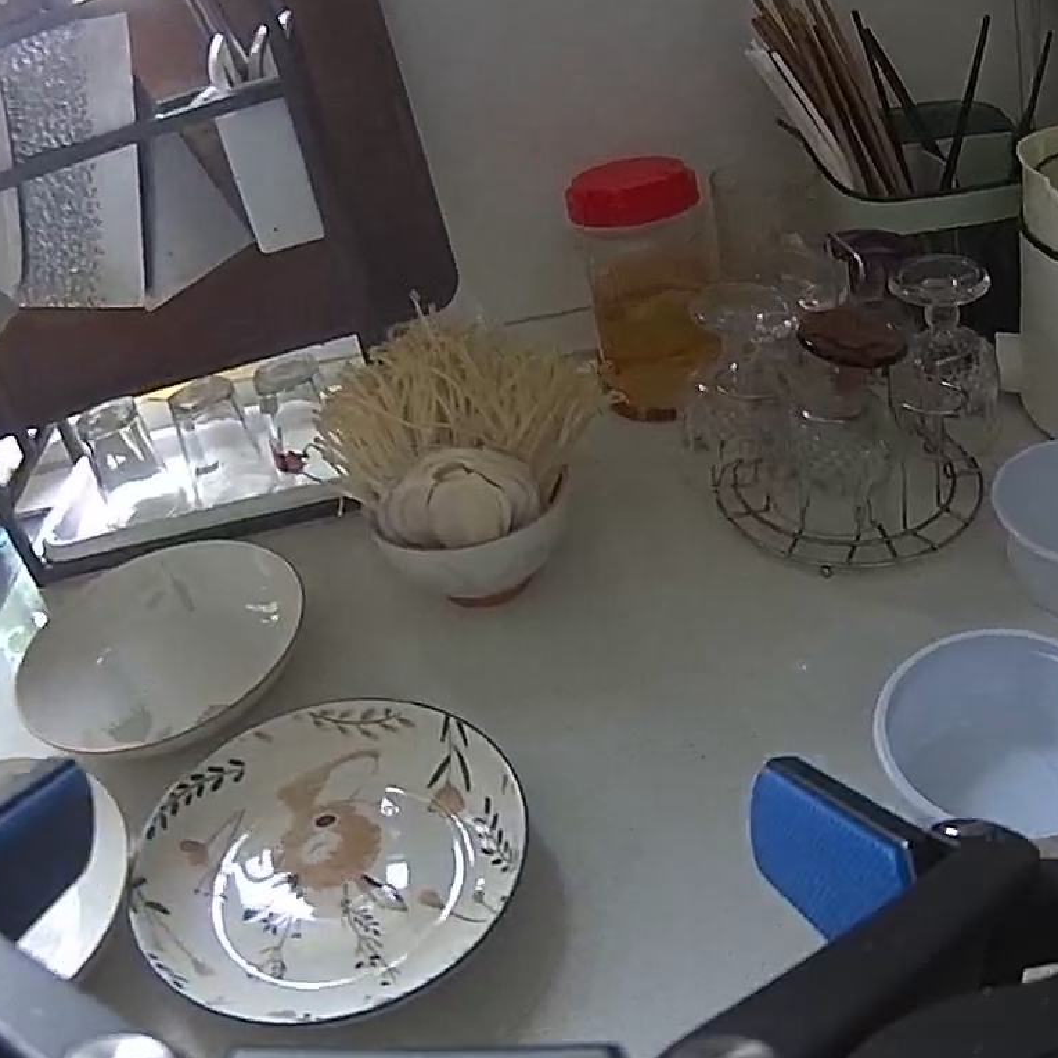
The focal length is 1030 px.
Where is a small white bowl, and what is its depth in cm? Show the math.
Position in the image: (488, 574)
Edge pixels: (394, 569), (560, 535)
Apparent span = sqrt((560 - 394)^2 + (569 - 535)^2) = 169 px
True span ≈ 9.2 cm
Depth = focal length * true span / apparent span = 1030 * 9.2 / 169 = 56.1 cm
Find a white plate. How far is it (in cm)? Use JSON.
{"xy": [334, 855], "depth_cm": 45.2}
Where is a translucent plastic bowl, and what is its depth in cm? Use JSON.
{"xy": [1003, 724], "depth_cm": 41.4}
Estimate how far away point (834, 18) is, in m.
0.609
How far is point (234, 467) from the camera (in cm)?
74.4
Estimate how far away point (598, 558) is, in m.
0.604
